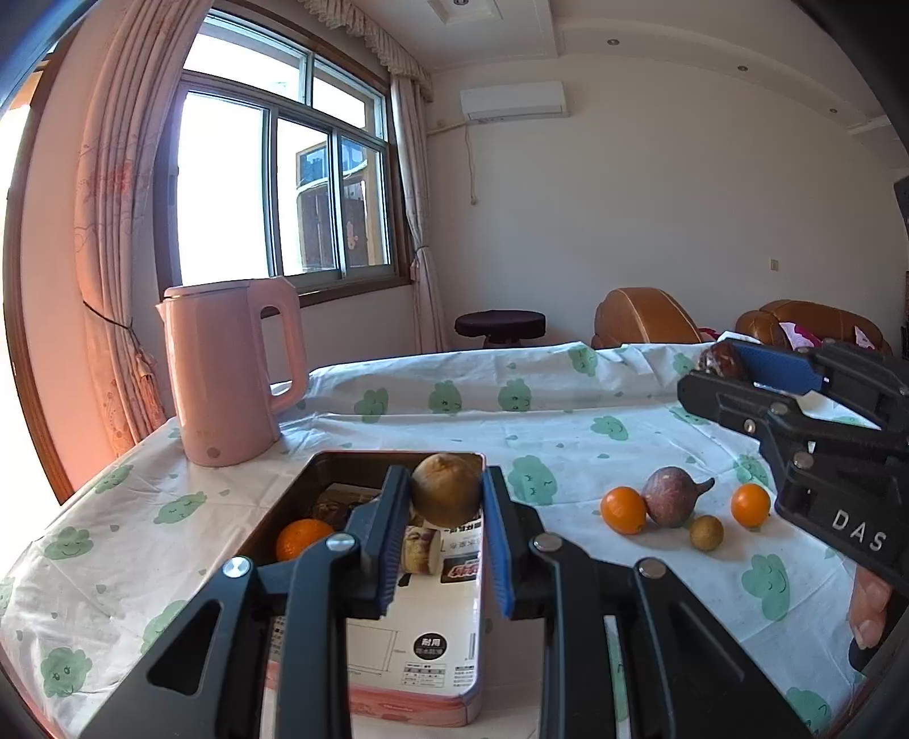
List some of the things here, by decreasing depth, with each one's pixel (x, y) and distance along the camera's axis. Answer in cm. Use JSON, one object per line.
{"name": "dark round stool", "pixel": [501, 328], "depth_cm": 207.5}
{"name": "pink curtain", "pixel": [408, 113], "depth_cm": 187.1}
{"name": "white air conditioner", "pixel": [540, 99], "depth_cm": 179.4}
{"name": "brown leather armchair", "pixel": [639, 314], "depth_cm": 127.2}
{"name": "pink electric kettle", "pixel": [226, 408], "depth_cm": 34.5}
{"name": "small brown fruit", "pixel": [334, 513], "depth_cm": 24.6}
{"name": "orange fruit", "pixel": [622, 509], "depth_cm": 21.8}
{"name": "purple round vegetable", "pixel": [670, 495], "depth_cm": 20.3}
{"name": "orange fruit", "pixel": [297, 535], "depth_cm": 19.9}
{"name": "small brown fruit", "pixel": [706, 532], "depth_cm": 18.1}
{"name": "small brown fruit", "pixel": [446, 492], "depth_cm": 11.0}
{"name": "small brown fruit", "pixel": [721, 359], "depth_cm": 10.9}

